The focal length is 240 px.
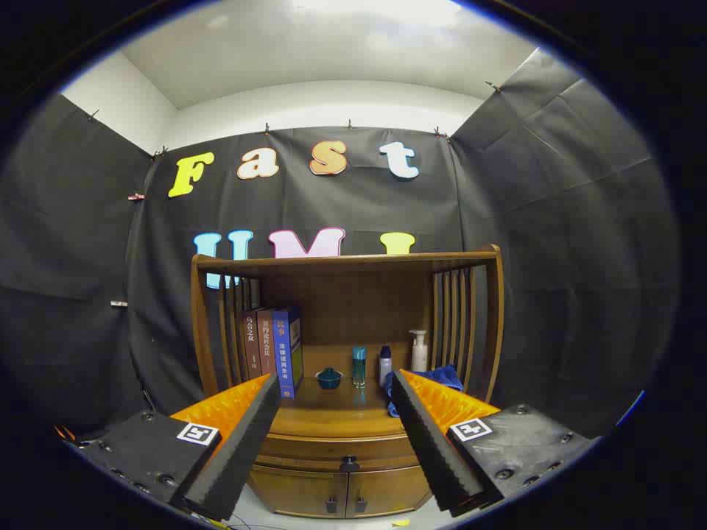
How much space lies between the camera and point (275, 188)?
1.139 m

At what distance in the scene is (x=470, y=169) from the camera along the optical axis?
123.4cm

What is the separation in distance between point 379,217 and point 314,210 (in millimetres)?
318

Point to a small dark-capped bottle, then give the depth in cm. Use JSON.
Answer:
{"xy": [385, 365], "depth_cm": 58.4}

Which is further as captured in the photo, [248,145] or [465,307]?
[248,145]

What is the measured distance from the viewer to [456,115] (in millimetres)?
1447

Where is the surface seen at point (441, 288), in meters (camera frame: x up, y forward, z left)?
(-0.080, 0.689, -0.266)

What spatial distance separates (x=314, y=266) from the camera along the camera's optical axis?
1.447 feet

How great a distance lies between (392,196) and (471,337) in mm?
913

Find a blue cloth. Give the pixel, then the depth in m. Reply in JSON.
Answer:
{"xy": [443, 377], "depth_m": 0.469}

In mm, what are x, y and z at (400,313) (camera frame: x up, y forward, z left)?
(-167, 712, -144)

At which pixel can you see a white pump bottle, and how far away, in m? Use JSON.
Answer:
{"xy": [418, 350], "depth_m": 0.613}

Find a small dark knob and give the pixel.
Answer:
(350,463)

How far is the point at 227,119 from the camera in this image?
131.7cm

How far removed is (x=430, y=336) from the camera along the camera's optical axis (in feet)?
2.273

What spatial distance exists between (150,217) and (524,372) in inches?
82.71

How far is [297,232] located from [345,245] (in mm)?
235

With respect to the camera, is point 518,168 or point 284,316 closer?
point 284,316

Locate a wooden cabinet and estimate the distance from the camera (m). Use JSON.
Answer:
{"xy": [343, 433], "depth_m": 0.346}

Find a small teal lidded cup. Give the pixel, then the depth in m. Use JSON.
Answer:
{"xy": [328, 377], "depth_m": 0.564}

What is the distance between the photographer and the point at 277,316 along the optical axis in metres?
0.530

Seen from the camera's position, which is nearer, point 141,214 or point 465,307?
point 465,307

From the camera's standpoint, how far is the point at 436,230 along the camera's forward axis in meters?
1.161
